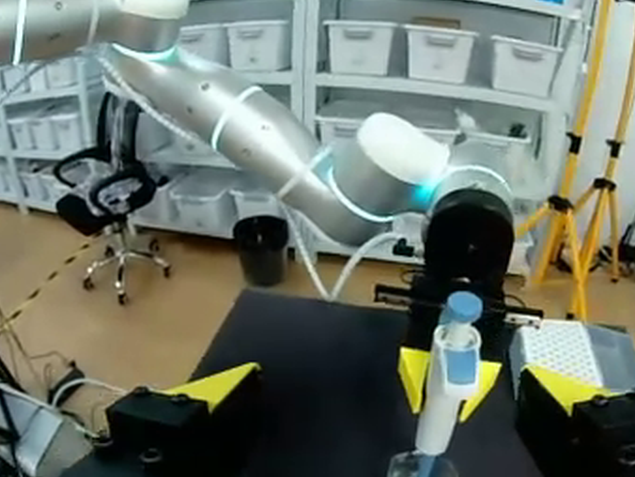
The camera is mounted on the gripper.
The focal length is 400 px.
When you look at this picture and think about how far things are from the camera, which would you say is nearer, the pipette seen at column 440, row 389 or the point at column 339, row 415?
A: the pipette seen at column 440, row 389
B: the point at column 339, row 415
A: the pipette seen at column 440, row 389
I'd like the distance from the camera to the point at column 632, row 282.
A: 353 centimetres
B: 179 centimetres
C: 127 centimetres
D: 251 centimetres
B: 179 centimetres
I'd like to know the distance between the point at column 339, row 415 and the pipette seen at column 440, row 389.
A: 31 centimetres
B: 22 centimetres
A: 31 centimetres
